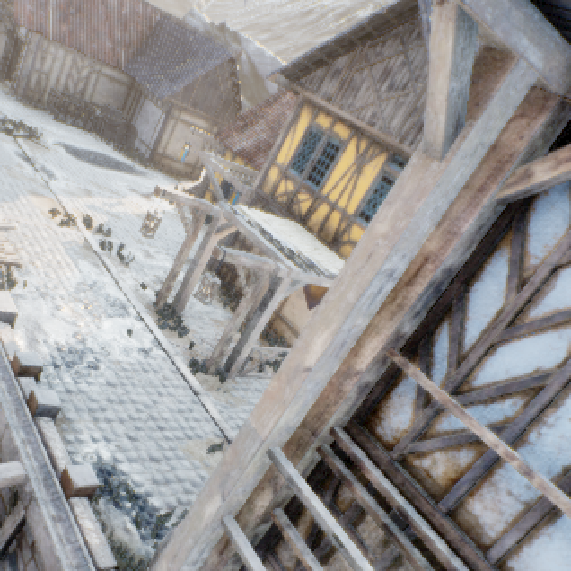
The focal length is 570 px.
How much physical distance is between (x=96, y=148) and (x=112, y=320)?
15.3m

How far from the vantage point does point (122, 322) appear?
511 inches

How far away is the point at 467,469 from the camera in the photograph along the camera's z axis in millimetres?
4212

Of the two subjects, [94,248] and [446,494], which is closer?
[446,494]

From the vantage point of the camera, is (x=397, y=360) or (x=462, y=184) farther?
(x=397, y=360)

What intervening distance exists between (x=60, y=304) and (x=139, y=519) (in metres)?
6.14

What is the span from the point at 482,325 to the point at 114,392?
25.6 ft

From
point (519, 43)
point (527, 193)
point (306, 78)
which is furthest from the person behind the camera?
point (306, 78)

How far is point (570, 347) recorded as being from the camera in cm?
395

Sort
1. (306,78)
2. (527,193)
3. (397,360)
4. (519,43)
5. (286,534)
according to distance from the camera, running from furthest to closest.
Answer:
(306,78) → (286,534) → (397,360) → (527,193) → (519,43)

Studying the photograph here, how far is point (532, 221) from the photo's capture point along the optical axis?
14.0 feet

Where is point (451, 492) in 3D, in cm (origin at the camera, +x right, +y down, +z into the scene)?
(118, 152, 422)

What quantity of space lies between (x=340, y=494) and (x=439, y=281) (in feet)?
6.53

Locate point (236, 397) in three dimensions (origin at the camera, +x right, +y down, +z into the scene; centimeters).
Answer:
(-114, 255, 1262)

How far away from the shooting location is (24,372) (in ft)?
29.9

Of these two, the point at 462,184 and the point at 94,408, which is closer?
the point at 462,184

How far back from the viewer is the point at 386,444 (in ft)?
15.3

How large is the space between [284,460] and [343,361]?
92cm

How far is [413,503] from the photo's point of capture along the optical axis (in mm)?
4371

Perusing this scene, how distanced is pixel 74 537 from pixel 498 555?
542 cm

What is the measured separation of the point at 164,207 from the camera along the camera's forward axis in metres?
22.9

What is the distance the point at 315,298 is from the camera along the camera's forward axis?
15.6 metres

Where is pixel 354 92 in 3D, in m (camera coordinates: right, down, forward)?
(1.60, -4.74, 15.77)
